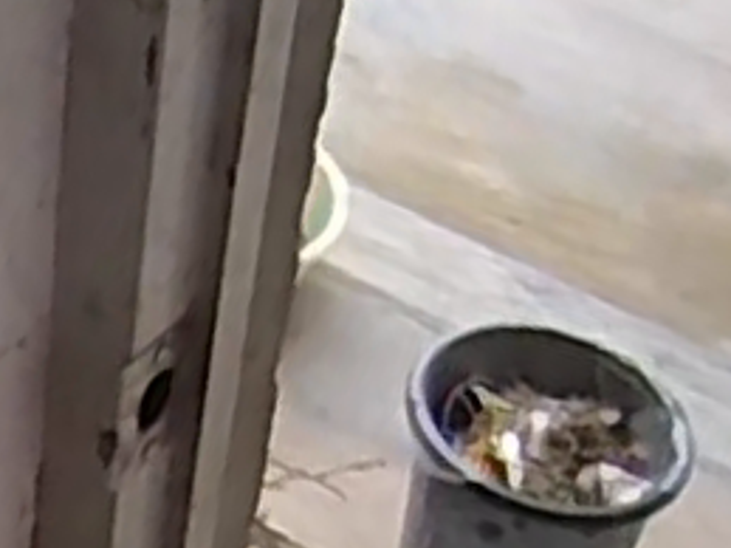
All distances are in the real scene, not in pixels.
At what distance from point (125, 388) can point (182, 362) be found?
0.030m

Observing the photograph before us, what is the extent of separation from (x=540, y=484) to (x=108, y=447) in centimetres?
112.1

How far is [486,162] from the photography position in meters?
2.841

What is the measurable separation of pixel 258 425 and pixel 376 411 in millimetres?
1202

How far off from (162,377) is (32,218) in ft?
0.256

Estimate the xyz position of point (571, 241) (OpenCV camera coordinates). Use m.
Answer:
(0.323, -0.054, 2.658)

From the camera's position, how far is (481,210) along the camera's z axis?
2.735 m

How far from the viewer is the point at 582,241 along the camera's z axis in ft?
8.725

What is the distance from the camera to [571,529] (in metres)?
1.511

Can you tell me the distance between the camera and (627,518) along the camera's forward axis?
1511 mm

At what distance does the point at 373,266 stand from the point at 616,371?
67.0cm

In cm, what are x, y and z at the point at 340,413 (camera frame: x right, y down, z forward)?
(-3.0, 15.8, 189.7)

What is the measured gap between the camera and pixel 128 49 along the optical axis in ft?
1.435

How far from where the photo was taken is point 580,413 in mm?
1658

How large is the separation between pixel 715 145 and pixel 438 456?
154.7cm

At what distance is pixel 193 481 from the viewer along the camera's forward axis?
0.580 m

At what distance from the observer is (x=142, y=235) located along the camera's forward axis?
0.476 m

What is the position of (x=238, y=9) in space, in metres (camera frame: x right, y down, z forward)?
(-0.035, -0.073, 0.448)
